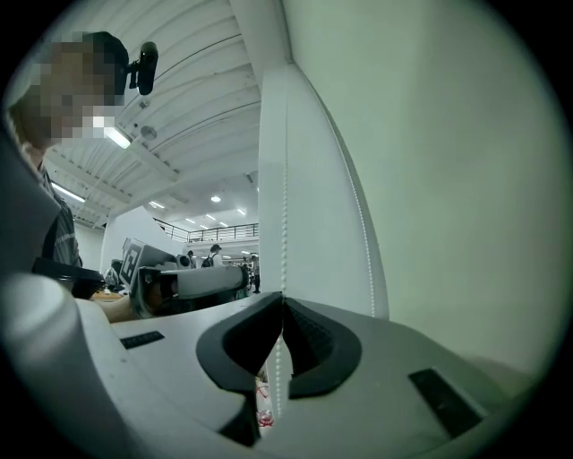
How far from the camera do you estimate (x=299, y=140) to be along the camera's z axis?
31.2cm

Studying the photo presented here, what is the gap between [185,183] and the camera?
175.0 centimetres

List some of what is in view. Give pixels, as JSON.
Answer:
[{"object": "chain", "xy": [285, 224]}]

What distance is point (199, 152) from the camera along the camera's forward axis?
1.492 metres

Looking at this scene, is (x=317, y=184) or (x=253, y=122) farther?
(x=253, y=122)

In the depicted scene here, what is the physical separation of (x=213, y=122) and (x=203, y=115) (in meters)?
0.133

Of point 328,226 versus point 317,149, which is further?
point 317,149

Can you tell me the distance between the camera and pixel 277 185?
282mm

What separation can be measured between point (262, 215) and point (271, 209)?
0.072 feet

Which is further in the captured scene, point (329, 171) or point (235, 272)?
point (329, 171)

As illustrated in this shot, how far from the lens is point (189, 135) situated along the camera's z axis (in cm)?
121.7

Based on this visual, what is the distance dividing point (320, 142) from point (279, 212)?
211 millimetres

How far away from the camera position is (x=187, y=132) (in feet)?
3.823

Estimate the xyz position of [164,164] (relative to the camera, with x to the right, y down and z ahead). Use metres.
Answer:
(-1.792, -0.968, 1.504)

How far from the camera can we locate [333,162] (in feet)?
0.915

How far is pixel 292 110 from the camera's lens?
0.358 meters

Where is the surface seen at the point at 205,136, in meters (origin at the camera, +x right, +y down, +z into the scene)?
(-0.940, -1.102, 1.289)

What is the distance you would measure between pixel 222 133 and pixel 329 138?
156.3 centimetres
